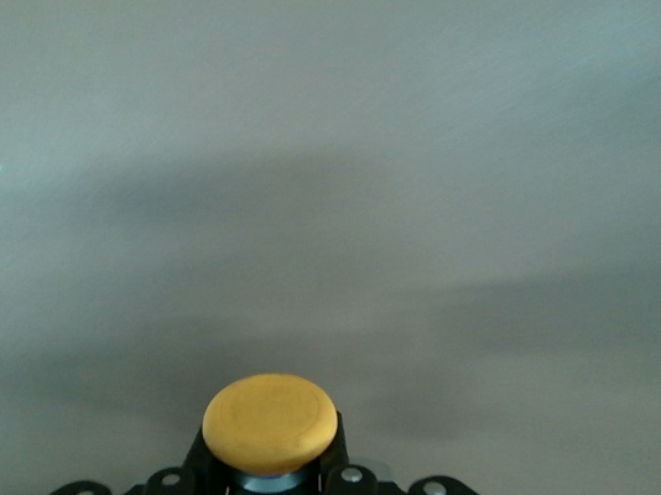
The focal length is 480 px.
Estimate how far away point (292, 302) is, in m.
0.242
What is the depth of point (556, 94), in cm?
20.3
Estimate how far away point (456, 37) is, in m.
0.202
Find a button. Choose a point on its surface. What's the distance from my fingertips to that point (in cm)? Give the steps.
Where the fingertips would meet: at (273, 437), depth ≈ 16.4 cm
Button: at (270, 422), depth ≈ 14.0 cm
Forward = object depth − fingertip depth = 14.0 − 16.4 = -2.4 cm
Right of the fingertips ≈ 0.1 cm
Down from the fingertips ≈ -1.3 cm
Distance = √(forward² + right² + down²) = √((-2.4)² + 0.1² + (-1.3)²) = 2.7 cm
